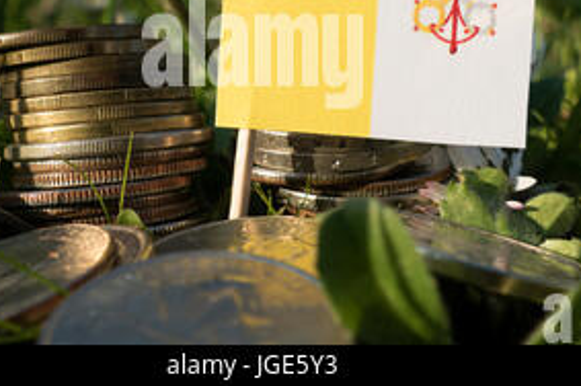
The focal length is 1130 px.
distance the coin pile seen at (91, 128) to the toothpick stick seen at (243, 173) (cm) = 1.8
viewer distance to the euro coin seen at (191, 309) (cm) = 9.7
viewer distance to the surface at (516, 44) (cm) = 12.0
